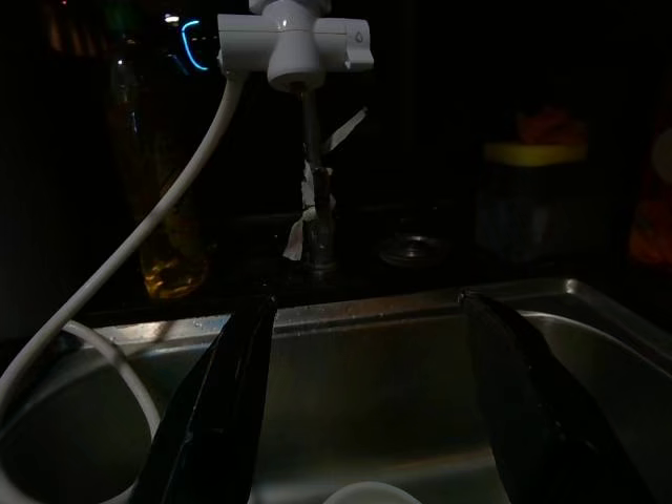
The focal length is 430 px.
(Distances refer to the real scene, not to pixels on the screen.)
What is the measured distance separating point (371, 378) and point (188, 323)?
18.5 cm

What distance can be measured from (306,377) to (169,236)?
7.37 inches

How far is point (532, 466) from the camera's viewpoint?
7.1cm

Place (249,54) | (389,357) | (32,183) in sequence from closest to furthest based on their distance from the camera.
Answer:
(249,54), (32,183), (389,357)

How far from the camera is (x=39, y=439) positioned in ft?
1.058

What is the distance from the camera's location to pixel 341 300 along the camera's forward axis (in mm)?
422

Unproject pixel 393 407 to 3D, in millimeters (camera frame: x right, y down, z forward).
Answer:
(57, 166, 431)

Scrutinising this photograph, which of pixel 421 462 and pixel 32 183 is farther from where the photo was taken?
pixel 421 462

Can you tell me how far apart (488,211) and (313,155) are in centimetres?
20.5

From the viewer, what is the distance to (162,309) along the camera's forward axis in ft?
1.362

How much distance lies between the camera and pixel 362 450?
43.9cm

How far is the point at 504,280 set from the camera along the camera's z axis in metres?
0.440

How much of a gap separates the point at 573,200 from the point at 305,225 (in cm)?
27.8

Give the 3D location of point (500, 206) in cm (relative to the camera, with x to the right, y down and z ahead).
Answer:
(17.4, -4.1, 45.3)

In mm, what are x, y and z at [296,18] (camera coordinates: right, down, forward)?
(-22, -119, 223)

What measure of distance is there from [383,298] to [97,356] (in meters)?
0.271

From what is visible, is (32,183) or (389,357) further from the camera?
(389,357)

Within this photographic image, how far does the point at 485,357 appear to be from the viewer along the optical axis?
0.093 meters

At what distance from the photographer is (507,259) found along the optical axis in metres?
0.464

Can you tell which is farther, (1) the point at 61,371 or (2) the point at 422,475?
(2) the point at 422,475

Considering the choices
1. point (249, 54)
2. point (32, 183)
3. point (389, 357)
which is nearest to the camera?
point (249, 54)

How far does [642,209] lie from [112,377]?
1.706 ft

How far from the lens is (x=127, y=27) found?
13.80 inches
